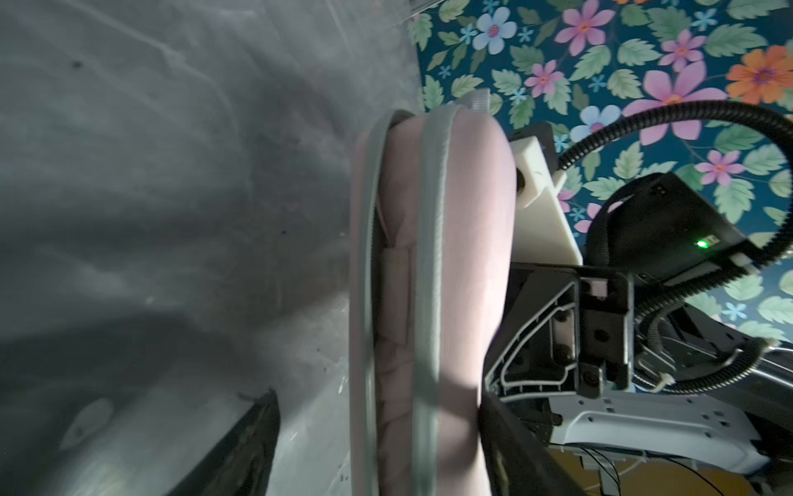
how far do I still have to push forward to be even with the grey strap at (436, 138) Answer: 1.0 in
How far left or right should I steer the arm to line up with the grey strap at (436, 138)? Answer: right: 0.6 in
